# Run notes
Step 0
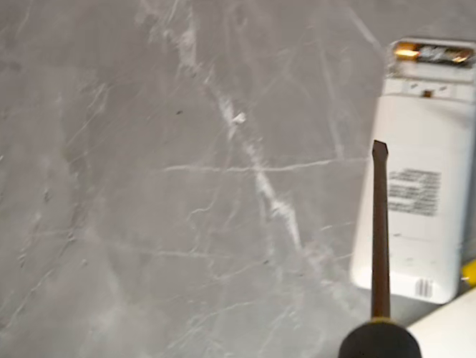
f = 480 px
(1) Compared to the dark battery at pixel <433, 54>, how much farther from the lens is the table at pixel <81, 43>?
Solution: Roughly 143 millimeters.
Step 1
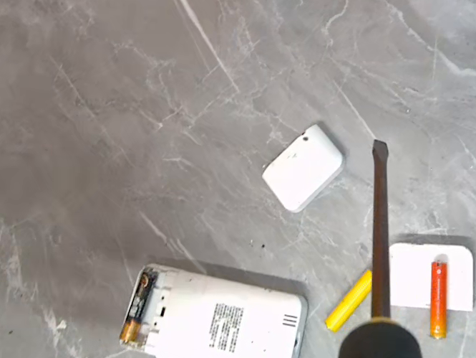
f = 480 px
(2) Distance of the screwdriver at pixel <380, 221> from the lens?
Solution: Somewhere near 145 millimeters.
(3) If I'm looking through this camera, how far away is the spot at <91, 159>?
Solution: The camera is 450 millimeters from the spot at <91, 159>.
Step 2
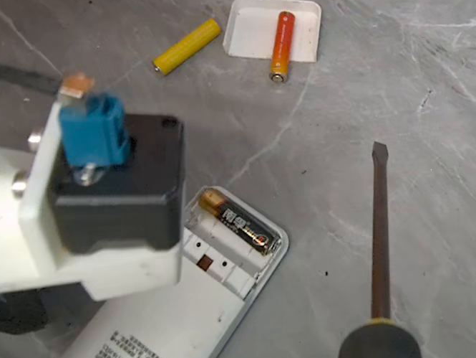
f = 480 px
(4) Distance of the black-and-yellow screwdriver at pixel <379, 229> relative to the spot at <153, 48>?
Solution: Close to 214 millimeters.
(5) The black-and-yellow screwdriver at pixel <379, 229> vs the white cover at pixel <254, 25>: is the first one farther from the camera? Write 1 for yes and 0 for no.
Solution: 0
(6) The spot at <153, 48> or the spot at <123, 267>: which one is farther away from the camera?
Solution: The spot at <153, 48> is the farther one.
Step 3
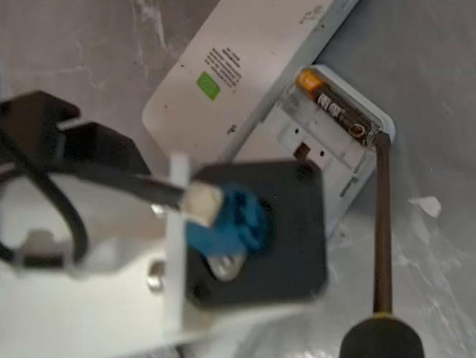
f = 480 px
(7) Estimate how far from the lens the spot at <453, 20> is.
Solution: Roughly 184 millimeters.
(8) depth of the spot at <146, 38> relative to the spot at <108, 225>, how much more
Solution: The spot at <146, 38> is 174 millimeters farther back.
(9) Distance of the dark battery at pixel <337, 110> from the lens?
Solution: Estimated at 202 millimeters.
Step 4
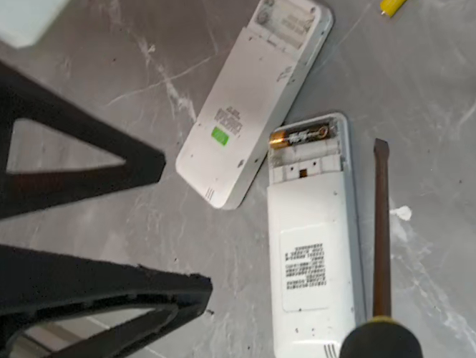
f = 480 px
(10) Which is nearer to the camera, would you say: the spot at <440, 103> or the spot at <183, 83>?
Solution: The spot at <440, 103> is closer.
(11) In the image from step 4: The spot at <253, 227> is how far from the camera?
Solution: The spot at <253, 227> sits about 325 millimeters away.
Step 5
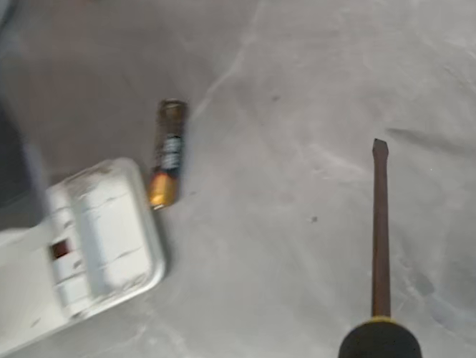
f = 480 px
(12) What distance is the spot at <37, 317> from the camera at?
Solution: Approximately 229 millimeters.
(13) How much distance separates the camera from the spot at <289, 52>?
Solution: It's roughly 217 millimeters from the lens.
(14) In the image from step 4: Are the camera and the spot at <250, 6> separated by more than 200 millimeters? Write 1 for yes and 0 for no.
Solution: 1
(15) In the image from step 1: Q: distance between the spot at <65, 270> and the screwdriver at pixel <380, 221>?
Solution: About 337 millimeters.
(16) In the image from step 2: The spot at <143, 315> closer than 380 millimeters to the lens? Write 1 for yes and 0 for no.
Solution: 1
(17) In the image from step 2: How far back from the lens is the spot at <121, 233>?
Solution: Around 150 millimeters.
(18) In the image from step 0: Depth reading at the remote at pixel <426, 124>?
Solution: 232 millimeters or so.
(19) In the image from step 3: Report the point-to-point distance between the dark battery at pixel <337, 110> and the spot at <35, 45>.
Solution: Looks like 229 millimeters.
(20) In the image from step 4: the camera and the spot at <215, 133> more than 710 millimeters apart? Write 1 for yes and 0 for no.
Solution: 0
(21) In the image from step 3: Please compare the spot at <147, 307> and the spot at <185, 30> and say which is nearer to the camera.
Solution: The spot at <147, 307>, by the look of it.
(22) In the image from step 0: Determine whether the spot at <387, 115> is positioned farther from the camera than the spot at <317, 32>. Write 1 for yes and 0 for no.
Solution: 0
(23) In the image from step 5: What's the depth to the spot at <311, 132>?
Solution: About 210 millimeters.
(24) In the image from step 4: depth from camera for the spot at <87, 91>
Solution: The camera is 463 millimeters from the spot at <87, 91>.
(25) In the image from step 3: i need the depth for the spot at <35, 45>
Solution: Its depth is about 351 millimeters.
